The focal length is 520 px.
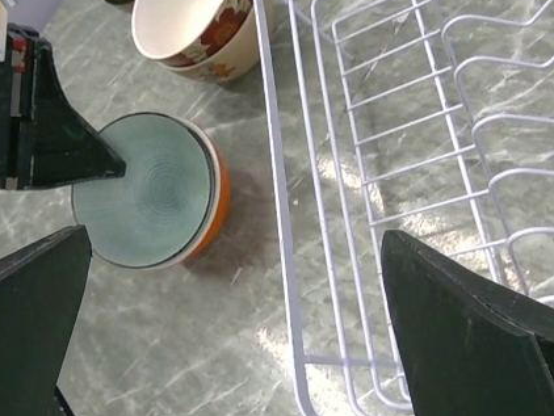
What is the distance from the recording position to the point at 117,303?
1.488 feet

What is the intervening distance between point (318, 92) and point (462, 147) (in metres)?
0.13

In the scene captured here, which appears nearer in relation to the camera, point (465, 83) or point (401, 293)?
point (401, 293)

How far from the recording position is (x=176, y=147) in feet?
1.24

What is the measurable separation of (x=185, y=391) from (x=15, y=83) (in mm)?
248

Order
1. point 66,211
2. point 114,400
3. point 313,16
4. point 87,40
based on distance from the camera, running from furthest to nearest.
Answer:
point 87,40
point 66,211
point 114,400
point 313,16

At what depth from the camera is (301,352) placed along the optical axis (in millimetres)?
233

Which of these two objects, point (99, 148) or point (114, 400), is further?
point (114, 400)

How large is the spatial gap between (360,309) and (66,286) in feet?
0.79

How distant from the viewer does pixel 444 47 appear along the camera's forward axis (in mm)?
366

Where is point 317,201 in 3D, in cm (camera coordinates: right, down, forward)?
(2.9, -0.5, 38.3)

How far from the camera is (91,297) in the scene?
0.47 m

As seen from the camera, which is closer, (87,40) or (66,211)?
(66,211)

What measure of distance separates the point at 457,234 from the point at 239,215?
0.17 meters

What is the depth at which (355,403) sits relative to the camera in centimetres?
27.3

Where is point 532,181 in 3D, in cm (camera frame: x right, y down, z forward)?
(15.1, -1.6, 31.2)

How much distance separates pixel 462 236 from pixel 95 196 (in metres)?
0.26

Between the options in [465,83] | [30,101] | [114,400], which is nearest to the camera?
[30,101]

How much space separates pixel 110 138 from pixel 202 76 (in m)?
0.09

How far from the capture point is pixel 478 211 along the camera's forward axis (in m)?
0.32

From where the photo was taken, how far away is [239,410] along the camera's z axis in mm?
363

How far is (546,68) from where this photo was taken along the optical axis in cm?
32.7

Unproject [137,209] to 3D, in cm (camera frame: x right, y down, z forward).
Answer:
(-10.6, 0.1, 38.8)
